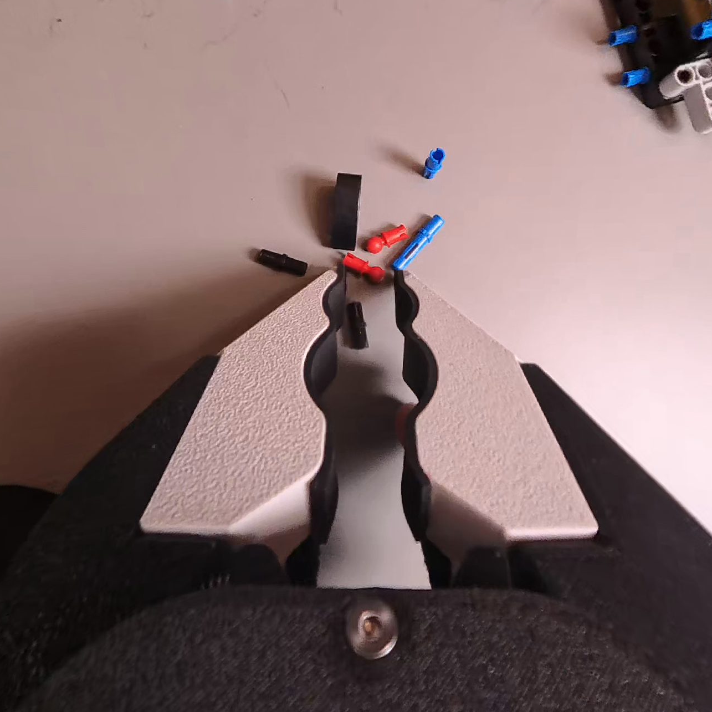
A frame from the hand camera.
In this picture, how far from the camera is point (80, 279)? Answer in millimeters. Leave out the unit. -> 153
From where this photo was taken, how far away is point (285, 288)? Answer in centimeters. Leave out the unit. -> 15.5
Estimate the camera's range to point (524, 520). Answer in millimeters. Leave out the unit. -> 66
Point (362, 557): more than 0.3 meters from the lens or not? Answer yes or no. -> no
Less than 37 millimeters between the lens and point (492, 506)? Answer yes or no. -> no
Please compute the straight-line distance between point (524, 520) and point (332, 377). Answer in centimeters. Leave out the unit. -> 5.9
